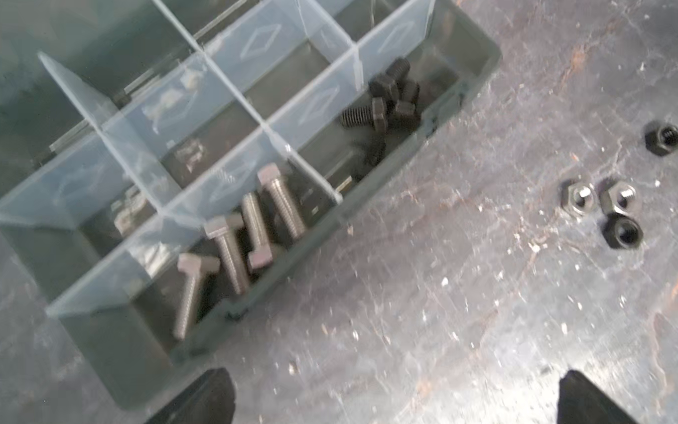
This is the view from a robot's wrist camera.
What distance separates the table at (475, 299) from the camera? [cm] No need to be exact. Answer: 23 cm.
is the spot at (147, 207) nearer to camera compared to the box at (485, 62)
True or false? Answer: False.
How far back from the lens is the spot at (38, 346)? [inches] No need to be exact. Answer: 10 in.
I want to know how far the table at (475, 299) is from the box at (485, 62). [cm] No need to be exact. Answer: 16 cm.
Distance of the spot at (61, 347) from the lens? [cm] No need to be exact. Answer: 26 cm.
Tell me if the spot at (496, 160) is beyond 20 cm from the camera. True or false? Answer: True.
